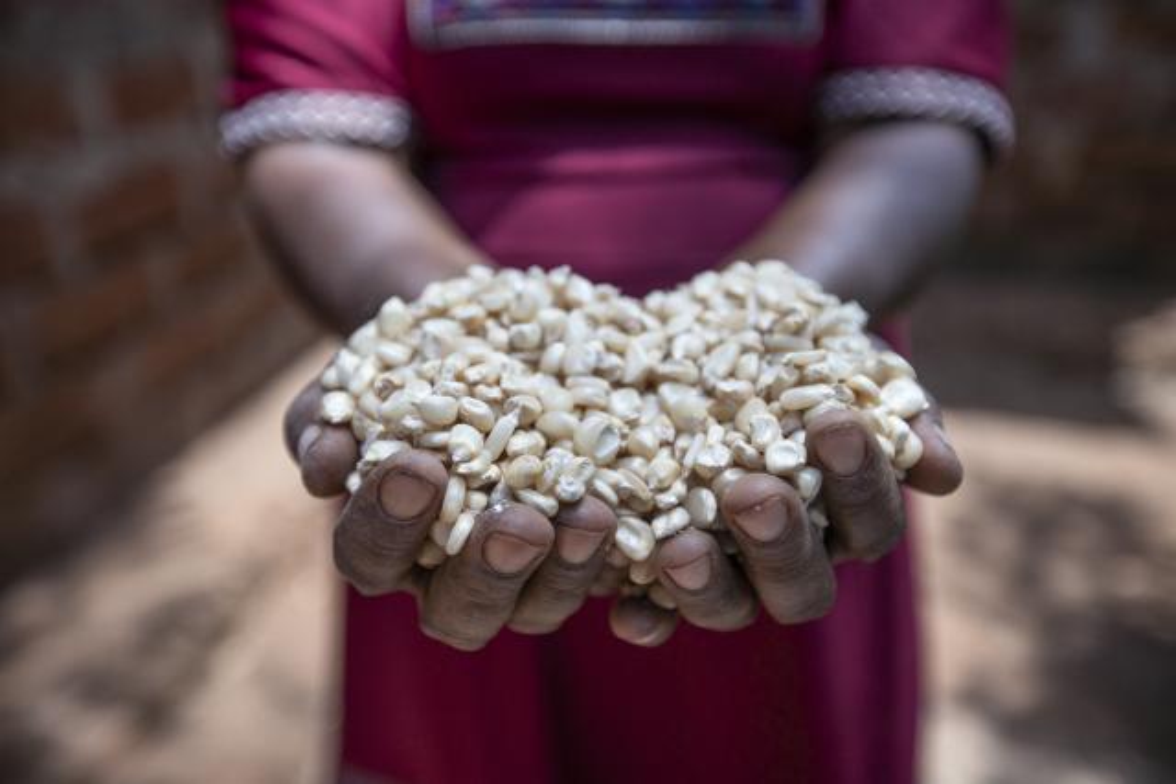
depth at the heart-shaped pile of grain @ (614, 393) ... 46.6 cm.
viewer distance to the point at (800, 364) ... 45.8 cm.
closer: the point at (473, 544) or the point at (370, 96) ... The point at (473, 544).
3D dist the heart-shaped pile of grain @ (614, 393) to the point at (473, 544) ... 7.2 cm.
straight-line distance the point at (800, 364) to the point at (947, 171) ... 10.5 cm.
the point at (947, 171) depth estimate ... 52.3 cm.
